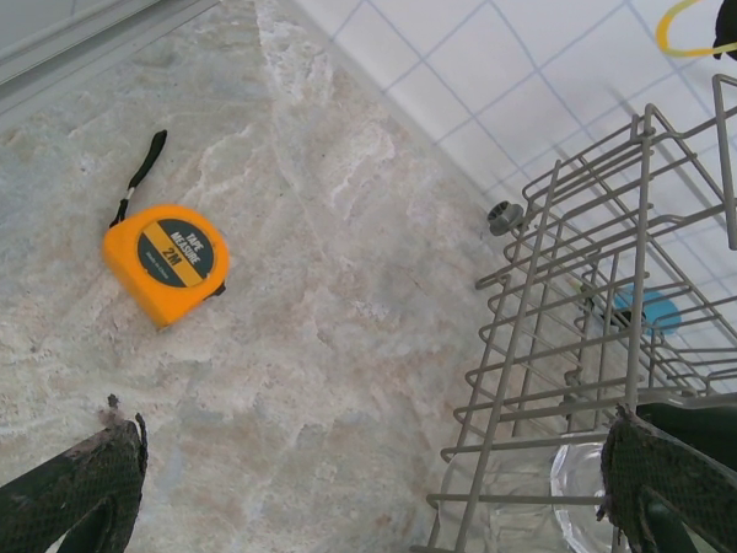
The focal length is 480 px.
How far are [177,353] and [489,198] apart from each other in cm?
37.3

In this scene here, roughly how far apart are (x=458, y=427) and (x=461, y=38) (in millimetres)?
326

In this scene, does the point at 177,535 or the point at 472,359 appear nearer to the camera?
the point at 177,535

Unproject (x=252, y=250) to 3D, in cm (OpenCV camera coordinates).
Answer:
(-7.6, -1.7, 31.5)

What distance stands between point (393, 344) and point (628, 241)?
287 mm

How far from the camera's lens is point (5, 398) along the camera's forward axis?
21.5cm

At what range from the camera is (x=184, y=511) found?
0.24m

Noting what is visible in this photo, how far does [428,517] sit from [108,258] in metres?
0.26

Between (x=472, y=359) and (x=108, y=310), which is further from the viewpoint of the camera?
(x=472, y=359)

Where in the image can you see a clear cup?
[580, 471]

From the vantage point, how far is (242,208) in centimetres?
32.2

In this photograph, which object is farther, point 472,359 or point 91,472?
point 472,359

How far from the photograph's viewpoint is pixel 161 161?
300 millimetres

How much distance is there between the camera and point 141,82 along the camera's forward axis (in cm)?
31.1

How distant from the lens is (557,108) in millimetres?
431

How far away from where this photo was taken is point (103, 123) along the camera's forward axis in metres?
0.29

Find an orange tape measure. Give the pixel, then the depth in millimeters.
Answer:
(165,259), 258 millimeters

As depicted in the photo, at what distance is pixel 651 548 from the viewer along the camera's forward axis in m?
0.08

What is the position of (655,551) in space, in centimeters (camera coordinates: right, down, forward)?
(4.8, 4.6, 8.0)
